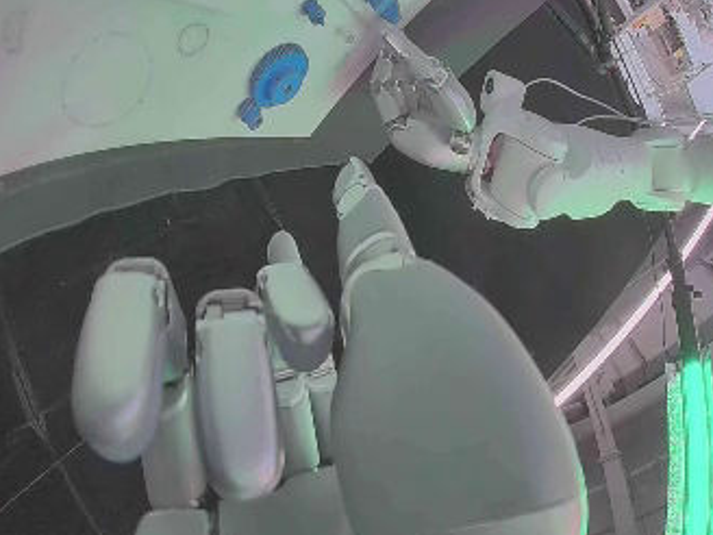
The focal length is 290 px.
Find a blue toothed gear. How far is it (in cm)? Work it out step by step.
Pixel: (281, 72)
Endpoints: (253, 101), (303, 50)
Span in the image = √((303 − 253)² + (101 − 50)²) = 71 px
True span ≈ 6.1 cm
Depth = focal length × true span ÷ span in the image = 290 × 6.1 ÷ 71 = 24.9 cm
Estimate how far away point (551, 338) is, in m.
1.14
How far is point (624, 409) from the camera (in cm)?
203.0
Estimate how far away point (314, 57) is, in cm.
26.9
